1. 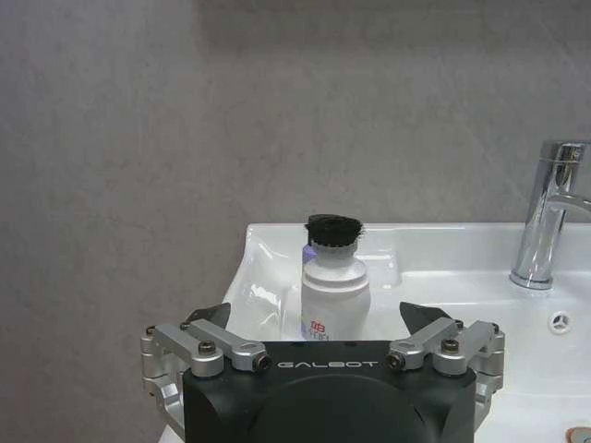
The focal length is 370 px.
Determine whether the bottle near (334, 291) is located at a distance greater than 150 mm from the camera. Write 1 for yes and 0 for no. 1
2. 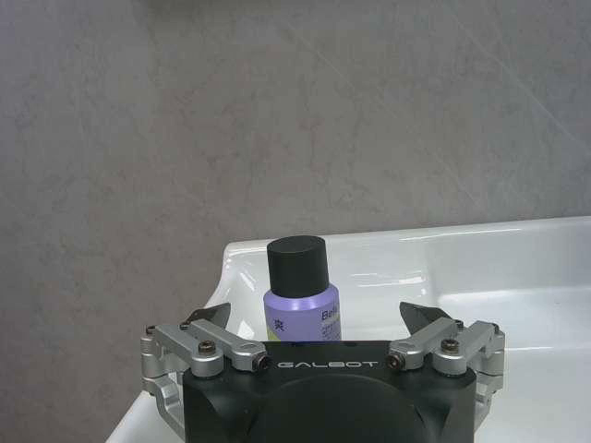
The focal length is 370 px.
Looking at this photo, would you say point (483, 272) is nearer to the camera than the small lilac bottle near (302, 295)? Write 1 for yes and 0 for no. 0
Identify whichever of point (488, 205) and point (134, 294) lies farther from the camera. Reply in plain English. The more distant is point (134, 294).
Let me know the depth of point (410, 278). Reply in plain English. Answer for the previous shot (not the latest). Around 517 mm.
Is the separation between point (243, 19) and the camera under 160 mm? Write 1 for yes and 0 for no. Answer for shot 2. 0
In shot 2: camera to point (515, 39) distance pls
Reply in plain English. Roughly 347 mm.
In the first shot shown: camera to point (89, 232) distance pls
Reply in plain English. Depth: 555 mm.
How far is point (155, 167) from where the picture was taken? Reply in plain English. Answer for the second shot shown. Close to 409 mm.
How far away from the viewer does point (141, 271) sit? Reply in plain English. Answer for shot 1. Estimated at 571 mm.
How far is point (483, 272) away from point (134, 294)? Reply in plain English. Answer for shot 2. My estimate is 406 mm.
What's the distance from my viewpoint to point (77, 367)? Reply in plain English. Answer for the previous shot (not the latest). That's 614 mm.
